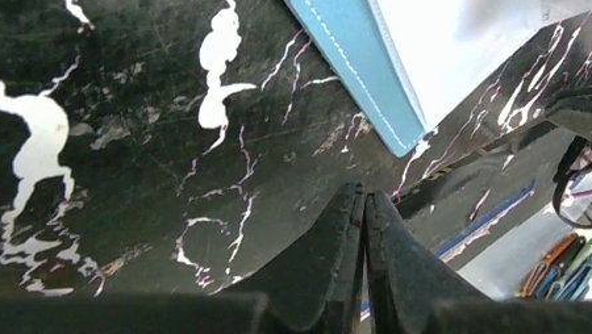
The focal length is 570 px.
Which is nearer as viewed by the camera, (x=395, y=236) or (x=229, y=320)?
(x=229, y=320)

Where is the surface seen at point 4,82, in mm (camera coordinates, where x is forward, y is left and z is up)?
(85, 41, 12)

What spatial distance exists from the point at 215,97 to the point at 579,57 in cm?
22.1

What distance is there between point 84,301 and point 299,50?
0.093m

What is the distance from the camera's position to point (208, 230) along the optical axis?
0.149 meters

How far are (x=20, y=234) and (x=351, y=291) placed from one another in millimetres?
61

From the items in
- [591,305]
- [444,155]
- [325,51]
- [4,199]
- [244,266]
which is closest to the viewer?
[591,305]

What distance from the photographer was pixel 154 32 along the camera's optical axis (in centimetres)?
9.5

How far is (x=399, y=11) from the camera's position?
12.5cm

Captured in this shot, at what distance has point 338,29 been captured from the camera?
0.390 feet

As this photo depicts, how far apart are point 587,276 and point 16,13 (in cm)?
86.5

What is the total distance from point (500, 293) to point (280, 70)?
0.693m

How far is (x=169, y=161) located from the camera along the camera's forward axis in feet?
0.394

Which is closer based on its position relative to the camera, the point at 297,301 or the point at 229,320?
the point at 229,320

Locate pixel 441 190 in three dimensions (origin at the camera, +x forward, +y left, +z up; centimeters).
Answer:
(26.6, -7.0, -1.1)

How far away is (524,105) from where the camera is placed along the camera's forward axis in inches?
10.14

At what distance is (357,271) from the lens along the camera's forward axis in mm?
97

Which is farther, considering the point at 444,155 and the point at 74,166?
the point at 444,155

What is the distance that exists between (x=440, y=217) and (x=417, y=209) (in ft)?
0.133

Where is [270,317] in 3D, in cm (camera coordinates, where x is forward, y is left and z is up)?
(3.7, 0.1, -0.9)

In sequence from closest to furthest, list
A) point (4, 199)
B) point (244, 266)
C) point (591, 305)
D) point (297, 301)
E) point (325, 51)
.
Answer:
point (591, 305), point (297, 301), point (4, 199), point (325, 51), point (244, 266)

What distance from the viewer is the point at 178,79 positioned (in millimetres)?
106

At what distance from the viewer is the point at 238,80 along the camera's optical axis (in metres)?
0.117
